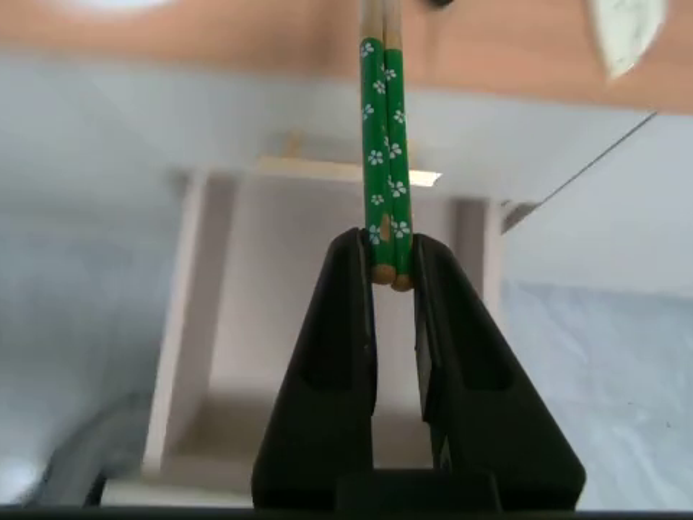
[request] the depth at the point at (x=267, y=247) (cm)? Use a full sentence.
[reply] The point at (x=267, y=247) has a depth from the camera of 69.1 cm.
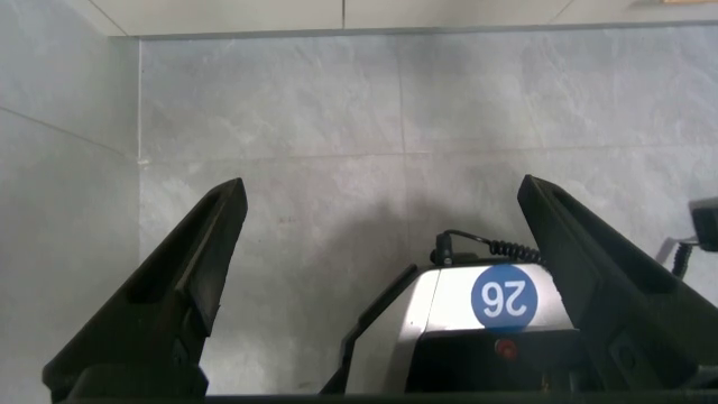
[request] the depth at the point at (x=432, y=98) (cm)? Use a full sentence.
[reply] The point at (x=432, y=98) has a depth from the camera of 82.9 cm.
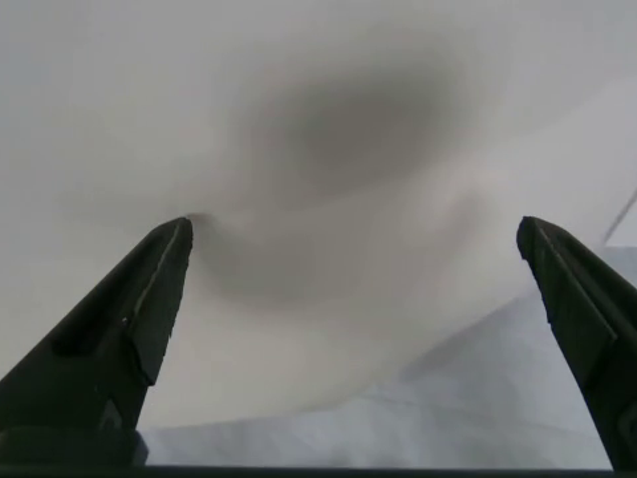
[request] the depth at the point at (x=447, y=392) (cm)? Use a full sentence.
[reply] The point at (x=447, y=392) has a depth from the camera of 66.8 cm.
